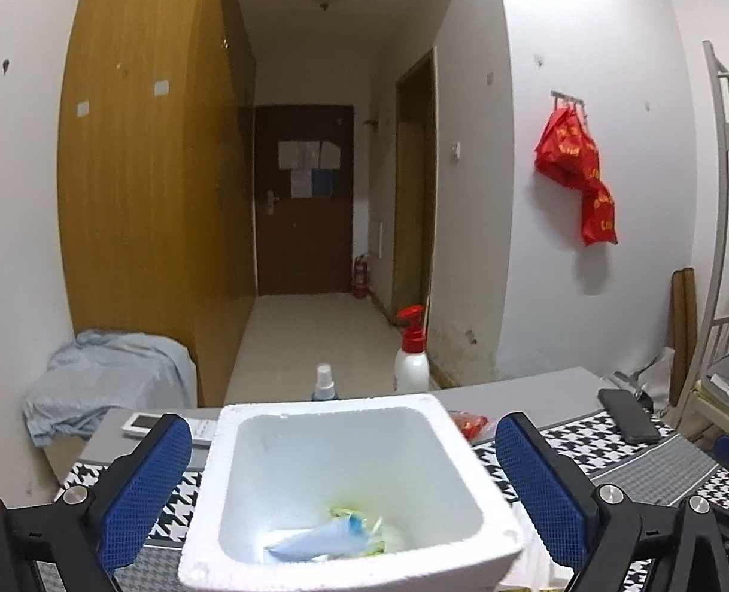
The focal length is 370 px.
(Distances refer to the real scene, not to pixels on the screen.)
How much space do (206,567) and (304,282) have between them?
12.785 ft

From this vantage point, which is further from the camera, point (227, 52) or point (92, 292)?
point (227, 52)

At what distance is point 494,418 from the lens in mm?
536

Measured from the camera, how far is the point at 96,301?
1.23 metres

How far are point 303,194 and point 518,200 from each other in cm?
276.8

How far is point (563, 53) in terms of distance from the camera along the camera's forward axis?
121.9 centimetres

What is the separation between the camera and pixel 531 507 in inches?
3.11

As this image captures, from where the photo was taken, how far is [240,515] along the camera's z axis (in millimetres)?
213

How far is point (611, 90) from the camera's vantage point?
130.7 centimetres

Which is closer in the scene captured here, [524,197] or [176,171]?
[176,171]

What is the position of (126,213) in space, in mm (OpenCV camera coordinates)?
(-906, -327, 1176)

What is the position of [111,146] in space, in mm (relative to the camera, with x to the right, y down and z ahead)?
(-965, -590, 1090)

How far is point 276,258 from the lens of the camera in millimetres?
3842

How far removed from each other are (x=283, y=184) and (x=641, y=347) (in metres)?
3.48

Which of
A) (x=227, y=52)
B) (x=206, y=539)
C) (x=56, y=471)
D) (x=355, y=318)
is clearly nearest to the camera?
(x=206, y=539)

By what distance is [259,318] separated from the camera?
322.5 centimetres

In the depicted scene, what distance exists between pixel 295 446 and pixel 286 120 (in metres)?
3.83

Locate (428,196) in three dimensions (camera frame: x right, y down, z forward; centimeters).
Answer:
(43.6, -67.8, 241.8)

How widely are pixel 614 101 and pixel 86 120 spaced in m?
2.37

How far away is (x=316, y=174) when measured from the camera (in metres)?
3.70

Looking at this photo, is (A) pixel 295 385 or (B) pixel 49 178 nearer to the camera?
(B) pixel 49 178

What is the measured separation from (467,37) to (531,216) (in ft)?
3.29

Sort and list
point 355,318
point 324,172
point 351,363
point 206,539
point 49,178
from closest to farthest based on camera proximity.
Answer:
point 206,539, point 49,178, point 351,363, point 355,318, point 324,172
